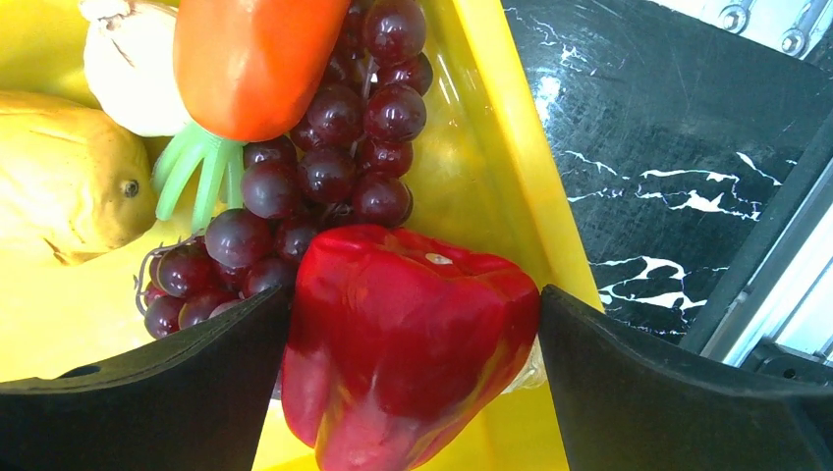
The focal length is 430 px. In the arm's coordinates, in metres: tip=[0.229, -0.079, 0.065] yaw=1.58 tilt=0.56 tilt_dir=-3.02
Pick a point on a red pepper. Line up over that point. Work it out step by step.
Red pepper: pixel (415, 308)
Where the gripper would land: (394, 290)
Error right in the picture ≈ 0.009 m
Error up in the picture ≈ 0.014 m (measured parallel to the ground, though from here the point appears below the landing spot)
Picture right, in the arm's axes = (cos(yaw), sin(yaw)) = (cos(1.58), sin(1.58)) = (-0.009, 1.000)
Picture up, in the arm's axes = (-sin(yaw), cos(yaw)) = (-1.000, -0.009)
Move = error right * picture right + error up * picture up = 0.009 * (-0.009, 1.000) + 0.014 * (-1.000, -0.009) = (-0.014, 0.009) m
Goal = tip + move = (0.229, -0.079) + (-0.014, 0.009) = (0.215, -0.070) m
Distance to move = sqrt((-0.014)^2 + 0.009^2) = 0.017 m
Already lined up (within 0.02 m)? 0.017 < 0.02, so yes
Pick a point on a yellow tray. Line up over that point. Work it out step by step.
Yellow tray: pixel (484, 182)
Where the gripper would land: (394, 290)
Error right in the picture ≈ 0.034 m
Error up in the picture ≈ 0.030 m
Picture right, in the arm's axes = (cos(yaw), sin(yaw)) = (cos(1.58), sin(1.58)) = (-0.009, 1.000)
Picture up, in the arm's axes = (-sin(yaw), cos(yaw)) = (-1.000, -0.009)
Move = error right * picture right + error up * picture up = 0.034 * (-0.009, 1.000) + 0.030 * (-1.000, -0.009) = (-0.030, 0.034) m
Goal = tip + move = (0.229, -0.079) + (-0.030, 0.034) = (0.199, -0.045) m
Distance to move = sqrt((-0.030)^2 + 0.034^2) = 0.045 m
Already lined up (within 0.02 m)? 0.045 >= 0.02, so no
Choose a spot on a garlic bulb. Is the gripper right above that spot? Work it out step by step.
Garlic bulb: pixel (129, 48)
Where the gripper would land: (394, 290)
Error right in the picture ≈ -0.086 m
Error up in the picture ≈ 0.080 m
Picture right, in the arm's axes = (cos(yaw), sin(yaw)) = (cos(1.58), sin(1.58)) = (-0.009, 1.000)
Picture up, in the arm's axes = (-sin(yaw), cos(yaw)) = (-1.000, -0.009)
Move = error right * picture right + error up * picture up = -0.086 * (-0.009, 1.000) + 0.080 * (-1.000, -0.009) = (-0.079, -0.087) m
Goal = tip + move = (0.229, -0.079) + (-0.079, -0.087) = (0.150, -0.166) m
Distance to move = sqrt((-0.079)^2 + (-0.087)^2) = 0.118 m
Lined up (within 0.02 m)? 0.118 >= 0.02, so no
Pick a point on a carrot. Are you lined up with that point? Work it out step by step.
Carrot: pixel (252, 44)
Where the gripper would land: (394, 290)
Error right in the picture ≈ -0.035 m
Error up in the picture ≈ 0.078 m
Picture right, in the arm's axes = (cos(yaw), sin(yaw)) = (cos(1.58), sin(1.58)) = (-0.009, 1.000)
Picture up, in the arm's axes = (-sin(yaw), cos(yaw)) = (-1.000, -0.009)
Move = error right * picture right + error up * picture up = -0.035 * (-0.009, 1.000) + 0.078 * (-1.000, -0.009) = (-0.078, -0.036) m
Goal = tip + move = (0.229, -0.079) + (-0.078, -0.036) = (0.151, -0.115) m
Distance to move = sqrt((-0.078)^2 + (-0.036)^2) = 0.086 m
Lined up (within 0.02 m)? 0.086 >= 0.02, so no
